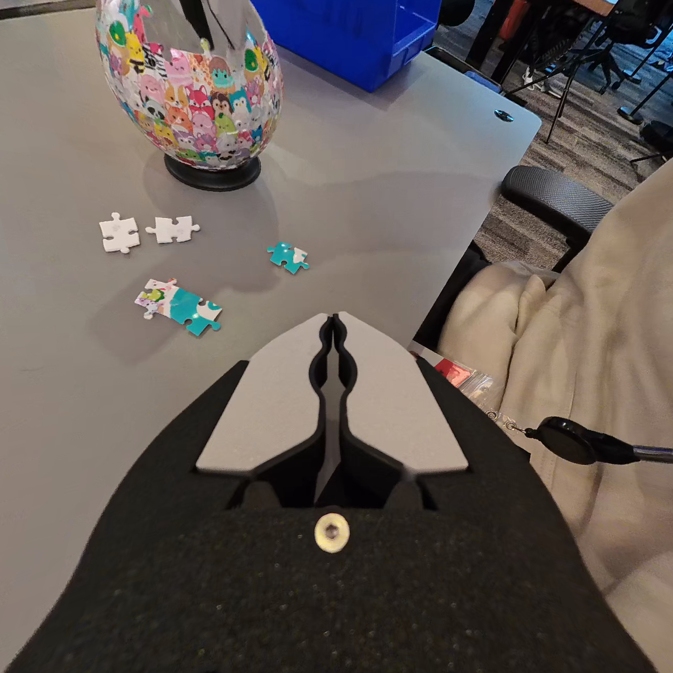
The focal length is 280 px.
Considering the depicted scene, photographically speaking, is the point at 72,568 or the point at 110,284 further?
the point at 110,284

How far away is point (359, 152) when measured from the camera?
351 millimetres

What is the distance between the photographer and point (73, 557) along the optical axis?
0.141m

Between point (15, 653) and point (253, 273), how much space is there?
9.27 inches

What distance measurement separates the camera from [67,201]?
233mm

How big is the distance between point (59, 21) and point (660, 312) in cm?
69.3

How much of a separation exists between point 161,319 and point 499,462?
0.220 metres

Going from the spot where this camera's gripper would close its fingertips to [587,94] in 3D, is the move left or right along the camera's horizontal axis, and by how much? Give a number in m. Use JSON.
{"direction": "right", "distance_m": 2.392}

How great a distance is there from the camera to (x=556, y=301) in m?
0.309

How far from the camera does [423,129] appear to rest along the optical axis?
410mm

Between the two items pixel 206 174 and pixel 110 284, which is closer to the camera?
pixel 110 284

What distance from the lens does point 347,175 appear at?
325mm

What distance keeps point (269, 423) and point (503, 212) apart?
1.874 m

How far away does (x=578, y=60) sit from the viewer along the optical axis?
190.8 cm

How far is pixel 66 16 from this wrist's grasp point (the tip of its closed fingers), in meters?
0.550

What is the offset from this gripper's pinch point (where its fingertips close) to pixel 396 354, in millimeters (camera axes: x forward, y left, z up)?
(-45, -22, -16)

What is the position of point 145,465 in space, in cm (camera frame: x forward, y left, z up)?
(6.4, 4.3, -2.9)

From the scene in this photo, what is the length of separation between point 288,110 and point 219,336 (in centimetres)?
32.5

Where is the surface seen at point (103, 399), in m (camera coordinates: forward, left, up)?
(0.175, 0.144, -0.039)

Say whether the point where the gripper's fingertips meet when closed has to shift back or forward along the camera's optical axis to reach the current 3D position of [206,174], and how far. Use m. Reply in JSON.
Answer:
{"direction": "forward", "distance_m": 0.123}

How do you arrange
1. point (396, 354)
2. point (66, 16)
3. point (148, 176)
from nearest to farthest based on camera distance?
point (396, 354)
point (148, 176)
point (66, 16)

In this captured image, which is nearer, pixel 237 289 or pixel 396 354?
pixel 396 354

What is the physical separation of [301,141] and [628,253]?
35.1 centimetres

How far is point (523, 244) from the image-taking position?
1.455m

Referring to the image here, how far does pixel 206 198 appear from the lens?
10.43 inches

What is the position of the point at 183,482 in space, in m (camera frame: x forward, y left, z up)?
(0.060, 0.033, -0.031)

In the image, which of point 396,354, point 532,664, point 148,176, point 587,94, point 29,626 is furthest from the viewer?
point 587,94
